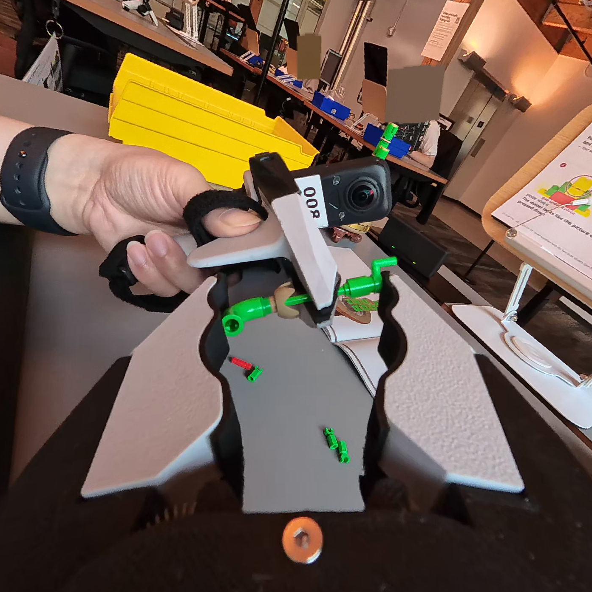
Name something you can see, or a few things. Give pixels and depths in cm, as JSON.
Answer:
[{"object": "red pin", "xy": [239, 361], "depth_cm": 26.1}, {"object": "gray table", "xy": [298, 481], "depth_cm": 20.6}, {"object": "open booklet", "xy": [351, 328], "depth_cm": 35.9}]

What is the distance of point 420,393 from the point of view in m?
0.077

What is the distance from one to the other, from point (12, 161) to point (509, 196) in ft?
1.785

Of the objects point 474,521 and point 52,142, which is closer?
point 474,521

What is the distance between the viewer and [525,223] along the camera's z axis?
0.441 m

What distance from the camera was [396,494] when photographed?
57mm

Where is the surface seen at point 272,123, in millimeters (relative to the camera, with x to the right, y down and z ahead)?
(-43, -351, 708)

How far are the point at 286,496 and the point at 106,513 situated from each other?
0.162 meters

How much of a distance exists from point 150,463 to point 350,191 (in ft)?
0.730

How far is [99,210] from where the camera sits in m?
0.211

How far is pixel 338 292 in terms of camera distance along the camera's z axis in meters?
0.129

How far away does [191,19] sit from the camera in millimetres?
1868

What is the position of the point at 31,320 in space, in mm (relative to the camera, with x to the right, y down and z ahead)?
(-167, 16, 225)

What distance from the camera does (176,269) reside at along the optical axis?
0.637ft

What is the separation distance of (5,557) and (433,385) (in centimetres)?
8.3

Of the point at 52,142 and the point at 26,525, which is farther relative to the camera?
the point at 52,142

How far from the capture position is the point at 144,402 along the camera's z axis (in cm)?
7.8
